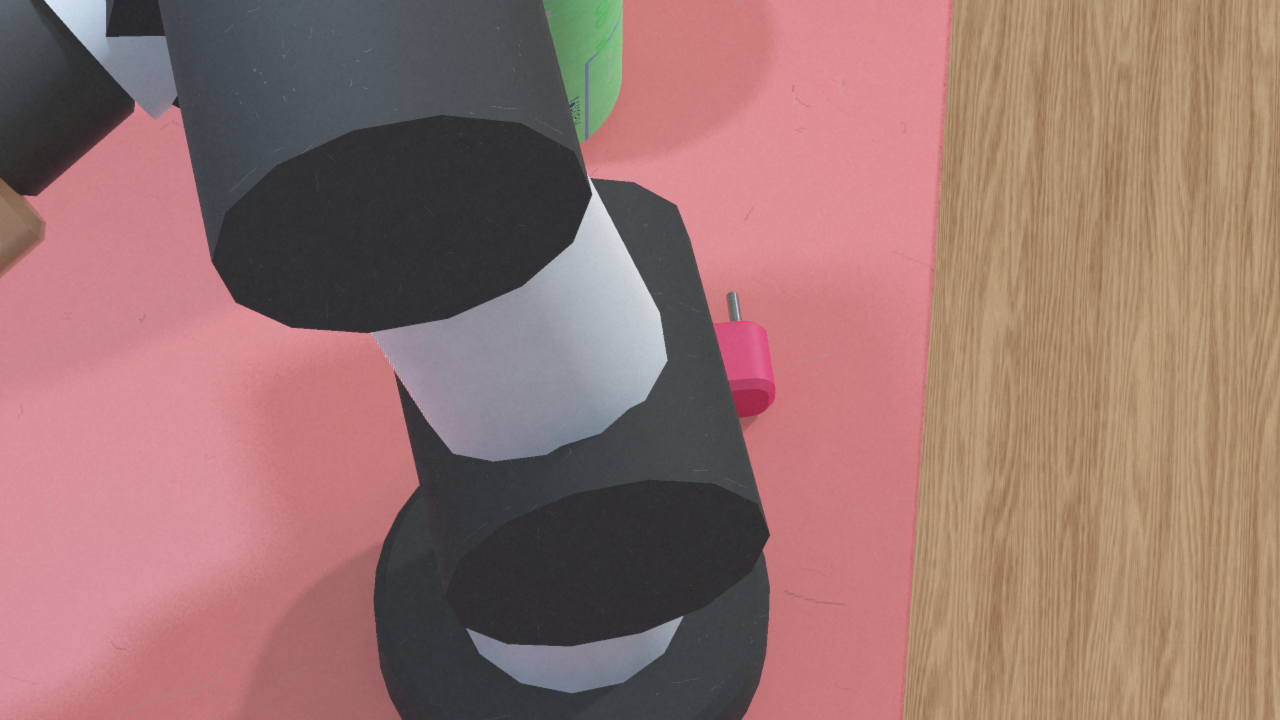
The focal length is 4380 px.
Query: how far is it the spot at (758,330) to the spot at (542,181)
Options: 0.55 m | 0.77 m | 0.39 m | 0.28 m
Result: 0.39 m
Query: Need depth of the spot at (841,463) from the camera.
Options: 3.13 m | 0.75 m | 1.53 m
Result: 1.53 m
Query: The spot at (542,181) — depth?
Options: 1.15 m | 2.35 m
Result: 1.15 m
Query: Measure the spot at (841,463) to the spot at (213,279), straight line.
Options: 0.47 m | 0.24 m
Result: 0.24 m
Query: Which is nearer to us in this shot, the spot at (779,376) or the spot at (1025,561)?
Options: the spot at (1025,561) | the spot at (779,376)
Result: the spot at (779,376)
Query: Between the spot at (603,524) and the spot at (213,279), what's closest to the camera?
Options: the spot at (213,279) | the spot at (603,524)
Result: the spot at (603,524)
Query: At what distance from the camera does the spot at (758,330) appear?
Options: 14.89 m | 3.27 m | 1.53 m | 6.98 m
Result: 1.53 m
